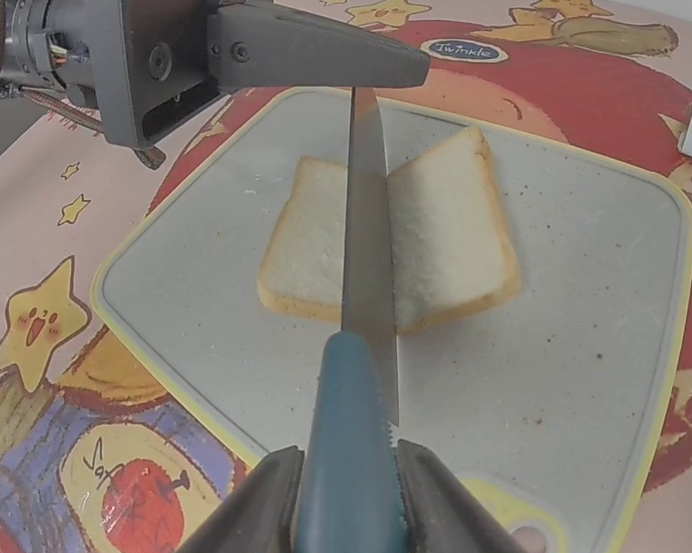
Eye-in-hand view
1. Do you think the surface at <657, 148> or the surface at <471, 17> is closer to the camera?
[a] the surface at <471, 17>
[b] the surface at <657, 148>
[b] the surface at <657, 148>
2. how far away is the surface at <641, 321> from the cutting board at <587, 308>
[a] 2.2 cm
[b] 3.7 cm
[a] 2.2 cm
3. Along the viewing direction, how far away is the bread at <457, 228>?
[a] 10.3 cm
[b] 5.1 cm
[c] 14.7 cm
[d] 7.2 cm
[c] 14.7 cm
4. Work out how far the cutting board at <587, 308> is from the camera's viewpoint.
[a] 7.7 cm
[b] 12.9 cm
[b] 12.9 cm
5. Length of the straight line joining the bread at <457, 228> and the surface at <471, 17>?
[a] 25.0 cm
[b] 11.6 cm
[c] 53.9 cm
[a] 25.0 cm
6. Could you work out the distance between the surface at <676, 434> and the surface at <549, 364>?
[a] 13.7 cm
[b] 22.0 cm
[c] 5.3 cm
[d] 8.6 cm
[c] 5.3 cm
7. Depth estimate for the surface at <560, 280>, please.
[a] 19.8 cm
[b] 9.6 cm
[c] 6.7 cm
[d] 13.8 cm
[d] 13.8 cm
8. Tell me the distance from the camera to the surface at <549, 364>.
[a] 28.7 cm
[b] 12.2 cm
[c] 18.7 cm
[b] 12.2 cm
